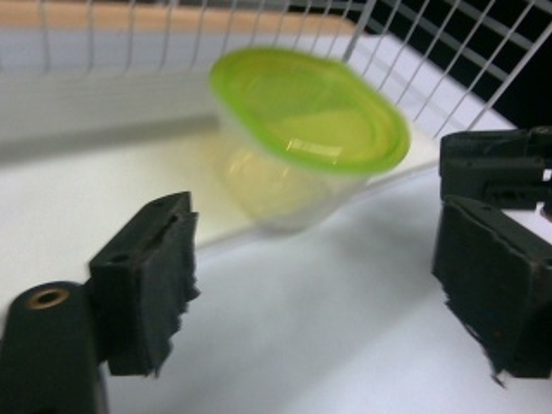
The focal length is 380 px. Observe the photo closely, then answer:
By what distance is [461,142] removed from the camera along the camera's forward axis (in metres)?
0.191

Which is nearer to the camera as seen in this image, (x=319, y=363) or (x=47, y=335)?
(x=47, y=335)

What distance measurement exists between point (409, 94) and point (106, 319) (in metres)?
0.434

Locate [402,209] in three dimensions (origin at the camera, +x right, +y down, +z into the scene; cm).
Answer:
(9.7, 0.2, 28.4)

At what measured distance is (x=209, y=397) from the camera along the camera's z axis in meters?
0.157

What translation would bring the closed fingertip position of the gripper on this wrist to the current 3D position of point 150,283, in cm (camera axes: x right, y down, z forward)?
(-3.5, 0.7, -4.1)

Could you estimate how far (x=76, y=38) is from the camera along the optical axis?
0.908 ft

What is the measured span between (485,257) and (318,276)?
0.142m

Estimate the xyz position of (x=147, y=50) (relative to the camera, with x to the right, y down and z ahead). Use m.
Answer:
(-0.101, -0.122, 0.294)

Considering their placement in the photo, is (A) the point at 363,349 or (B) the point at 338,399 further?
(A) the point at 363,349

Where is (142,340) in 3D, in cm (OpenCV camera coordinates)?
(-2.5, 2.5, 7.1)

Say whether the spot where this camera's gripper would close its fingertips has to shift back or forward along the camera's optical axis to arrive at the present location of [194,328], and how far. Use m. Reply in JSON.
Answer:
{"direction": "forward", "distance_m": 0.061}

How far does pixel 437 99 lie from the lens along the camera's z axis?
45.0 centimetres

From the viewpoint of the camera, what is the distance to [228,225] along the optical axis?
20.4cm

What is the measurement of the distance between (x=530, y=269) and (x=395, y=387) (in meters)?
0.142

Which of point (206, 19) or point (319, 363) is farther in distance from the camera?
point (206, 19)

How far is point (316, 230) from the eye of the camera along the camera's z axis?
0.790 ft

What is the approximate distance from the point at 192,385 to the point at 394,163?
0.133 metres

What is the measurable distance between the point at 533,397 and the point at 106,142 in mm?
281

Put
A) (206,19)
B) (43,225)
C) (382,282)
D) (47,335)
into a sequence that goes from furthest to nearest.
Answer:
(206,19)
(382,282)
(43,225)
(47,335)

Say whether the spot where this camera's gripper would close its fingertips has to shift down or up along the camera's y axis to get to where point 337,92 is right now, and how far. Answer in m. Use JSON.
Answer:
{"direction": "up", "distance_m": 0.073}

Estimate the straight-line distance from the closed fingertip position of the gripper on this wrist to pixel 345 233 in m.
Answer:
0.138

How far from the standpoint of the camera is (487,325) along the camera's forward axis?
0.080 metres

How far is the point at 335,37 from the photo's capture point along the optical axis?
19.02 inches

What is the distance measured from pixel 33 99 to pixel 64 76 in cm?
3.1

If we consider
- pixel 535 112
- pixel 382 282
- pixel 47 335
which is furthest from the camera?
pixel 535 112

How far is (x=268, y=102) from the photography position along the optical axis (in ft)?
0.620
